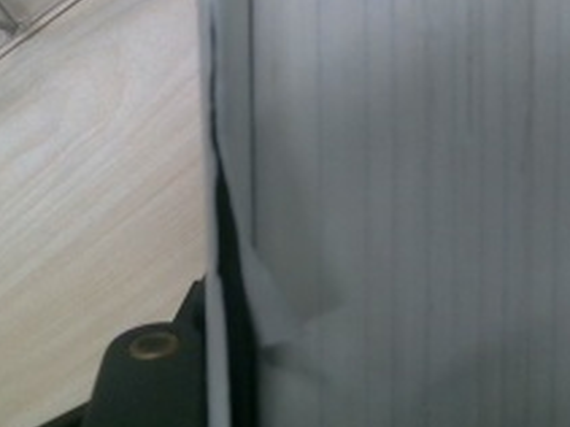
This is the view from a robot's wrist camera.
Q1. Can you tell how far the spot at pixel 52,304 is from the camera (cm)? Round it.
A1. 29 centimetres

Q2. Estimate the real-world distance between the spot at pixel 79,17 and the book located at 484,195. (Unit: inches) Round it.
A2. 10 inches

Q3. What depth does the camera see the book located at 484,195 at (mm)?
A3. 63 millimetres

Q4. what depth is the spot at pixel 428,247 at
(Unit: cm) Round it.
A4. 6 centimetres

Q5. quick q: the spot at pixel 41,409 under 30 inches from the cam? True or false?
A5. true

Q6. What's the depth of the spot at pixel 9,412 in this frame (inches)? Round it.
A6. 12 inches

